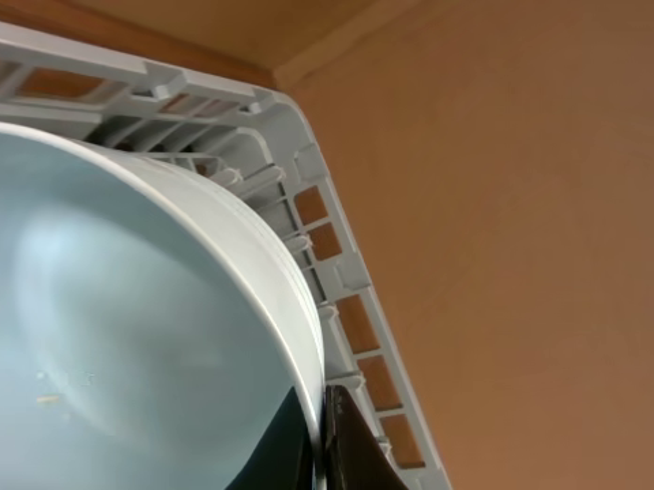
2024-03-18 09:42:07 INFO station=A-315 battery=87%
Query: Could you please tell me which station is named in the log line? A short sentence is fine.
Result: The station named in the log line is A-315.
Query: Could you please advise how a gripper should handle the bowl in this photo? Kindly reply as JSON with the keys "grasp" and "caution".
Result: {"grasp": "Pinch the rim gently with one jaw inside and one outside", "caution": "Lift it slowly so it doesn't slip or knock against the rack"}
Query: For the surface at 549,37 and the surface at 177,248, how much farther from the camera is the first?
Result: Something like 12.0 in.
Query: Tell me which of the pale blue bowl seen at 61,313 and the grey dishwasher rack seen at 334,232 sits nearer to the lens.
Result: Pretty sure it's the pale blue bowl.
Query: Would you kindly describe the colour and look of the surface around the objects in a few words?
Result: A plain, orange-brown surface
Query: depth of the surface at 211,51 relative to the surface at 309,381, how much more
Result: Approximately 15.3 in.
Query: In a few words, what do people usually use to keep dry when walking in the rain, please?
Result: An umbrella or a raincoat
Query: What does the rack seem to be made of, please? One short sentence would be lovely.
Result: The rack seems to be made of plastic.
